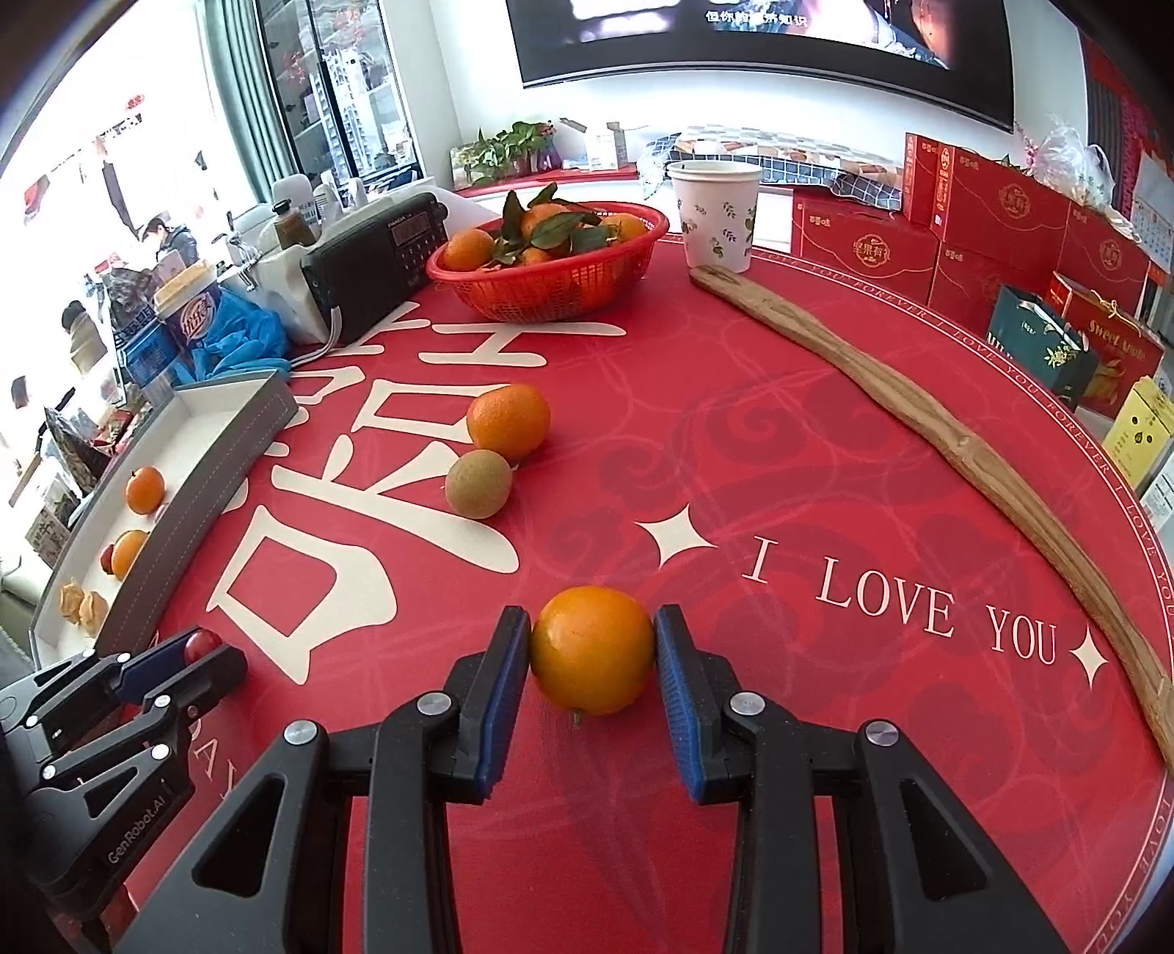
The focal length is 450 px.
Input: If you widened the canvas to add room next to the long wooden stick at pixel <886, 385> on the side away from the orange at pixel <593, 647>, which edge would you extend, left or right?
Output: Right.
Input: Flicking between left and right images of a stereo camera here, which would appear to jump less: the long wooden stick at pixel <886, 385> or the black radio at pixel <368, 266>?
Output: The black radio.
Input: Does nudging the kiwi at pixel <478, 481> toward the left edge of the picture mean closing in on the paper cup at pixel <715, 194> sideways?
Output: No.
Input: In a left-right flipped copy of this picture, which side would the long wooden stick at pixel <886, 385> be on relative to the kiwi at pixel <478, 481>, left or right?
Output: Left.
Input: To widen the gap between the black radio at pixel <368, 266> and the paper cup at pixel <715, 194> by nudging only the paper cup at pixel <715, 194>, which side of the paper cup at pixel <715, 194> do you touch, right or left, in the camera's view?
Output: Left.
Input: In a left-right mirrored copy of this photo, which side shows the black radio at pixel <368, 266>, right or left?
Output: Right.
